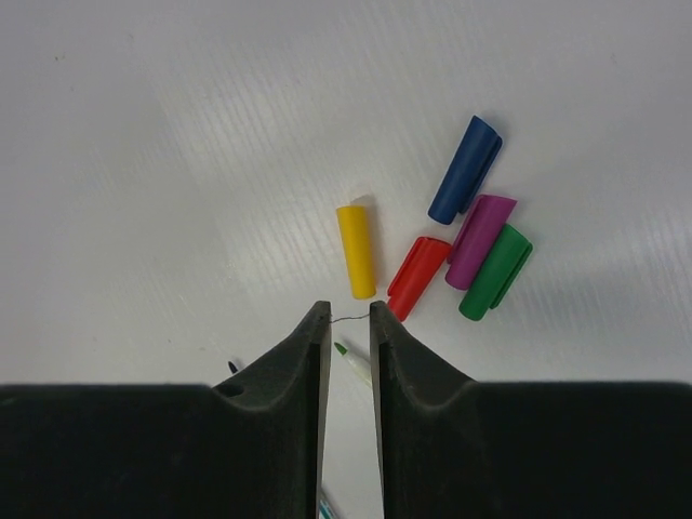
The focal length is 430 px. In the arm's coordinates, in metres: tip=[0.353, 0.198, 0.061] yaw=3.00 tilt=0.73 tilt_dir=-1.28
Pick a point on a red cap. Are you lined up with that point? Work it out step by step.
Red cap: pixel (426, 256)
Going straight down, the gripper lands at: (387, 276)
Error right in the picture ~ 0.019 m
Error up in the picture ~ 0.012 m
Picture right, in the arm's axes = (cos(yaw), sin(yaw)) = (cos(3.00), sin(3.00)) = (-0.990, 0.141)
Picture up, in the arm's axes = (-sin(yaw), cos(yaw)) = (-0.141, -0.990)
Move = error right * picture right + error up * picture up = 0.019 * (-0.990, 0.141) + 0.012 * (-0.141, -0.990) = (-0.021, -0.009) m
New position = tip + move = (0.353, 0.198) + (-0.021, -0.009) = (0.332, 0.189) m
Length of the move = sqrt((-0.021)**2 + (-0.009)**2) = 0.023 m
Lined up (within 0.02 m)? 0.023 >= 0.02, so no
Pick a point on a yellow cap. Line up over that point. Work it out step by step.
Yellow cap: pixel (351, 216)
Going straight down, the gripper lands at: (387, 276)
Error right in the picture ~ -0.013 m
Error up in the picture ~ 0.028 m
Picture right, in the arm's axes = (cos(yaw), sin(yaw)) = (cos(3.00), sin(3.00)) = (-0.990, 0.141)
Picture up, in the arm's axes = (-sin(yaw), cos(yaw)) = (-0.141, -0.990)
Move = error right * picture right + error up * picture up = -0.013 * (-0.990, 0.141) + 0.028 * (-0.141, -0.990) = (0.009, -0.030) m
New position = tip + move = (0.353, 0.198) + (0.009, -0.030) = (0.362, 0.168) m
Length of the move = sqrt(0.009**2 + (-0.030)**2) = 0.031 m
Lined up before the move (within 0.02 m)? 0.031 >= 0.02, so no
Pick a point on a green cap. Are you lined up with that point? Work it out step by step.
Green cap: pixel (510, 251)
Going straight down, the gripper lands at: (387, 276)
Error right in the picture ~ 0.052 m
Error up in the picture ~ 0.018 m
Picture right, in the arm's axes = (cos(yaw), sin(yaw)) = (cos(3.00), sin(3.00)) = (-0.990, 0.141)
Picture up, in the arm's axes = (-sin(yaw), cos(yaw)) = (-0.141, -0.990)
Move = error right * picture right + error up * picture up = 0.052 * (-0.990, 0.141) + 0.018 * (-0.141, -0.990) = (-0.054, -0.010) m
New position = tip + move = (0.353, 0.198) + (-0.054, -0.010) = (0.299, 0.188) m
Length of the move = sqrt((-0.054)**2 + (-0.010)**2) = 0.055 m
Lined up (within 0.02 m)? 0.055 >= 0.02, so no
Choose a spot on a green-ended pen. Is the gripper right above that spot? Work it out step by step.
Green-ended pen: pixel (361, 367)
Going straight down, the gripper lands at: (387, 276)
Error right in the picture ~ -0.012 m
Error up in the picture ~ -0.046 m
Picture right, in the arm's axes = (cos(yaw), sin(yaw)) = (cos(3.00), sin(3.00)) = (-0.990, 0.141)
Picture up, in the arm's axes = (-sin(yaw), cos(yaw)) = (-0.141, -0.990)
Move = error right * picture right + error up * picture up = -0.012 * (-0.990, 0.141) + (-0.046) * (-0.141, -0.990) = (0.018, 0.044) m
New position = tip + move = (0.353, 0.198) + (0.018, 0.044) = (0.371, 0.242) m
Length of the move = sqrt(0.018**2 + 0.044**2) = 0.048 m
Lined up (within 0.02 m)? 0.048 >= 0.02, so no
